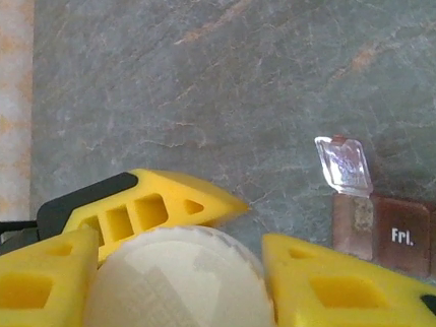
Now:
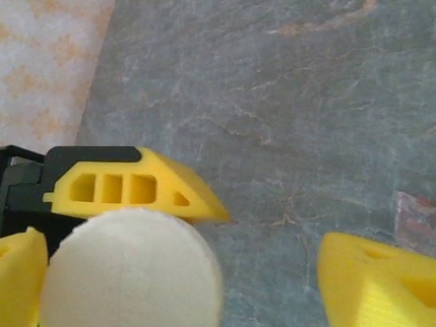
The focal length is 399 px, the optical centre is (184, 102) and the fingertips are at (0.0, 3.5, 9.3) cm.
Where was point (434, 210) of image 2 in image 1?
[347, 143]
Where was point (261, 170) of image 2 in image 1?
[206, 170]
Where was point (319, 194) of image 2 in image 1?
[262, 172]
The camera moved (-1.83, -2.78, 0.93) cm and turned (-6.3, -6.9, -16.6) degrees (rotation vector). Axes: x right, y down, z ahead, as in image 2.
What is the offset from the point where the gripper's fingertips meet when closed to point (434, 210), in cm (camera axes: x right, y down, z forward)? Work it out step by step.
Match in image 1: (347, 143)
Lens distortion: small
Without the rotation = (347, 143) rotated by (6.3, 6.9, 16.6) degrees = (390, 155)
Shift in y = 155 - 210 = -55 px
Pixels from centre = 155 - 102 = 53 px
Depth = (focal length * move down - pixels from centre * move ahead) / shift = (399 * (-2.78) - 53 * 0.93) / (-55) = (-1109.22 - 49.29) / (-55) = -1158.51 / (-55) = 21.1 cm
Right of the camera ~ 13.4 cm
Down from the camera ~ 5.8 cm
Offset = (right, down, depth) - fingertips = (13.4, 5.8, 21.1) - (0.0, 3.5, 9.3) = (13.4, 2.3, 11.8) cm
Between the fingers? no
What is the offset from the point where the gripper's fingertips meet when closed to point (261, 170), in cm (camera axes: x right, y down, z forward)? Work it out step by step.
Match in image 1: (206, 170)
Lens distortion: small
Without the rotation = (206, 170) rotated by (6.3, 6.9, 16.6) degrees = (239, 137)
Shift in y = 137 - 170 = -33 px
Pixels from centre = 137 - 102 = 35 px
Depth = (focal length * move down - pixels from centre * move ahead) / shift = (399 * (-2.78) - 35 * 0.93) / (-33) = (-1109.22 - 32.55) / (-33) = -1141.77 / (-33) = 34.6 cm
Right of the camera = (x - centre x) * depth / focal length = (261 - 184) * 34.6 / 399 = 6.7 cm
Down from the camera = (y - centre y) * depth / focal length = (170 - 102) * 34.6 / 399 = 5.9 cm
Offset = (right, down, depth) - fingertips = (6.7, 5.9, 34.6) - (0.0, 3.5, 9.3) = (6.7, 2.4, 25.3) cm
Between the fingers? no
